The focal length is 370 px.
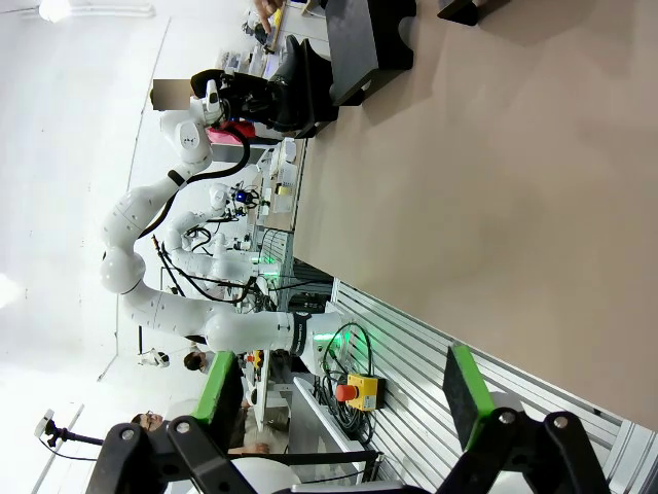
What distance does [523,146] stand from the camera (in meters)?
0.316

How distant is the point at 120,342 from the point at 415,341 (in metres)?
4.932

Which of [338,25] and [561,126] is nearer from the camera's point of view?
[561,126]

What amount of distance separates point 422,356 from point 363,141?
445mm

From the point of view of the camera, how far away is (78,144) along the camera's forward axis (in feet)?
13.442

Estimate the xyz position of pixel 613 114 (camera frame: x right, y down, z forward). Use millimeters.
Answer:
(220, -108, 214)

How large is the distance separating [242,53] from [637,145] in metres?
5.958

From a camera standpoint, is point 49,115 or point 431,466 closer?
point 431,466

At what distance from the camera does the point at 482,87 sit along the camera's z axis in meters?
0.379

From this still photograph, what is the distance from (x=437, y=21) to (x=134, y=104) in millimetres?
5220

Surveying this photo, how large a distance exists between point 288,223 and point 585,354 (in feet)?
6.325

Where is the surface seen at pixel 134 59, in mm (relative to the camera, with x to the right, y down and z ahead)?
(-2848, -2837, 4371)

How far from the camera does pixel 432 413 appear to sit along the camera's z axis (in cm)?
62.2

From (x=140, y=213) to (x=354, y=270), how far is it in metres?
0.559

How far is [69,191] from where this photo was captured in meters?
4.077

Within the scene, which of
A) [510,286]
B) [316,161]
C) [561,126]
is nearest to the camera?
[561,126]

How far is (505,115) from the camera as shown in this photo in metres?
0.342

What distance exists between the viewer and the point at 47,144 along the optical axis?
387.6 centimetres

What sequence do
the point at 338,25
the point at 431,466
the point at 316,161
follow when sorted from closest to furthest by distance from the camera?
the point at 431,466, the point at 338,25, the point at 316,161

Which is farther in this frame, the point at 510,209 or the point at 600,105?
the point at 510,209

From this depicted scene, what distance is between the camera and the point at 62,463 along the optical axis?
227.3cm

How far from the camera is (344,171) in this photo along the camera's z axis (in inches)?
32.41

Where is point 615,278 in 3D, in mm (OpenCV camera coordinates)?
(205, 17, 212)
